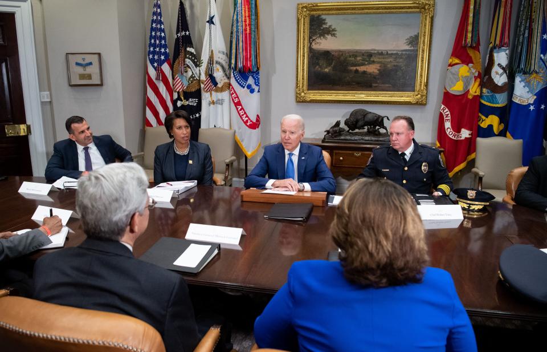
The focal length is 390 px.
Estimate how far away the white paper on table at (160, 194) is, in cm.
245.7
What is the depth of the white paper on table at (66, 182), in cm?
285.5
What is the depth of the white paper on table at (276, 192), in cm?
251.2
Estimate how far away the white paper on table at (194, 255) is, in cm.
165.1
